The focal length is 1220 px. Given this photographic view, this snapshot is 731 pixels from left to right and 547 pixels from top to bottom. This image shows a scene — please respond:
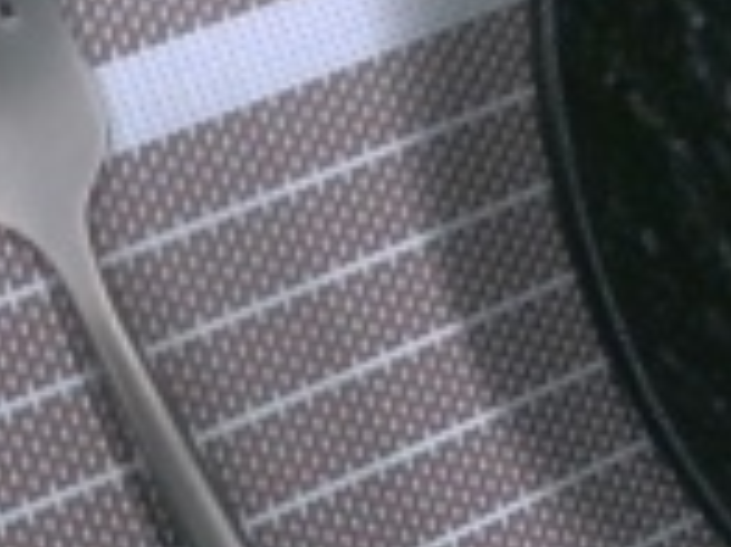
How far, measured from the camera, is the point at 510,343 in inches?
6.63

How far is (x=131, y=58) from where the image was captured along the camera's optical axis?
0.496ft

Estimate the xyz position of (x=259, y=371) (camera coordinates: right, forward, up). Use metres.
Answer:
(-0.014, 0.160, -0.012)

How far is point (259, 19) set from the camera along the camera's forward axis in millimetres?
155

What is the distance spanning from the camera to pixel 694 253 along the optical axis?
15.5 centimetres

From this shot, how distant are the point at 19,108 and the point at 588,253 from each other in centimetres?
7.1

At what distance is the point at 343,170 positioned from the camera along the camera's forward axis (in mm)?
160

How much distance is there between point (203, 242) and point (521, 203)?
0.04 m

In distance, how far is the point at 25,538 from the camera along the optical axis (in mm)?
154

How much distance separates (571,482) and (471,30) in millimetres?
63

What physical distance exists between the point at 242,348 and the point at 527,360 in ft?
0.13

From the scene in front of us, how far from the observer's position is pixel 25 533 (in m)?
0.15

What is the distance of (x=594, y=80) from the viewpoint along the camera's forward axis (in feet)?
0.48

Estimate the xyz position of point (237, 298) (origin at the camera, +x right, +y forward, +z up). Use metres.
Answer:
(-0.017, 0.158, -0.003)

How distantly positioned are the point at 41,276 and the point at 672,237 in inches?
3.09

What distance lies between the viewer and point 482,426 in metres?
0.17

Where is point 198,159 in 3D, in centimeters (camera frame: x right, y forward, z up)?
(-2.2, 15.5, 1.5)
